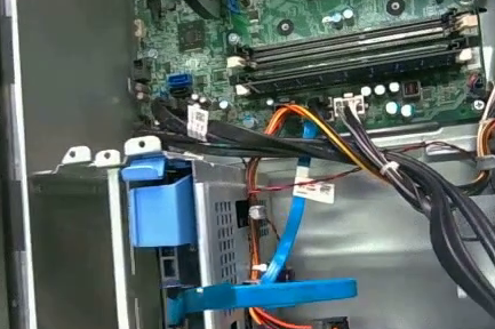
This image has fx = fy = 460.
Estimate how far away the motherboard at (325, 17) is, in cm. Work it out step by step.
Physical size ~ 24.3 cm
Opposite edges: (135, 17), (477, 17)
Size in the image = 477 - 135 = 342 px
Depth = focal length * physical size / size in the image = 460 * 24.3 / 342 = 32.7 cm
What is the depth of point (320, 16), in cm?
31.6
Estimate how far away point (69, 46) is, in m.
0.260
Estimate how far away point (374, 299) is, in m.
0.319
